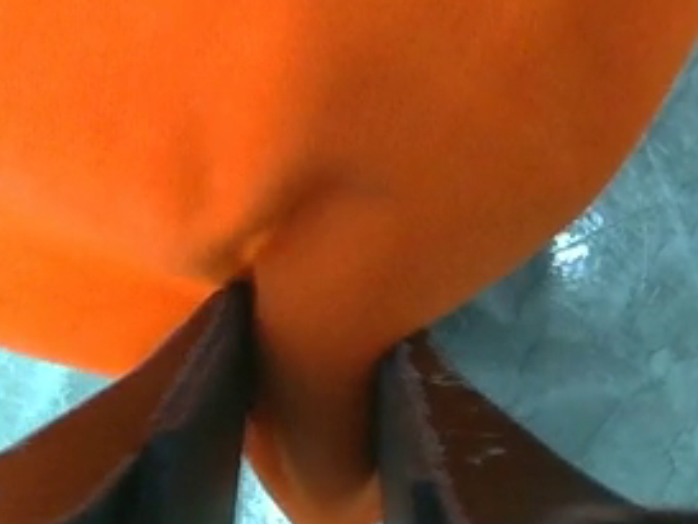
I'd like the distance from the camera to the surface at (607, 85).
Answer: The surface at (607, 85) appears at a camera distance of 0.134 meters.
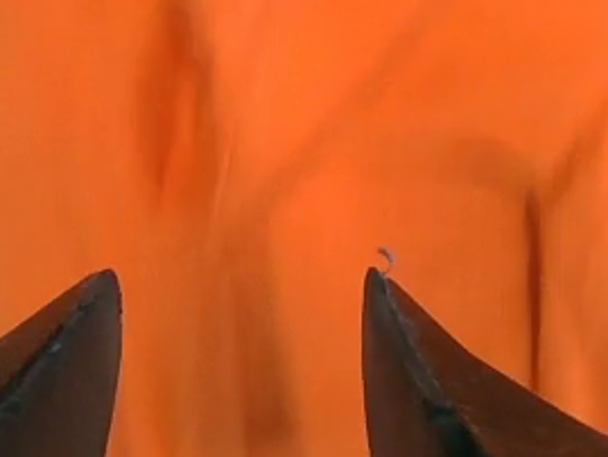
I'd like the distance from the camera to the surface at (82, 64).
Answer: The surface at (82, 64) appears at a camera distance of 0.206 meters.
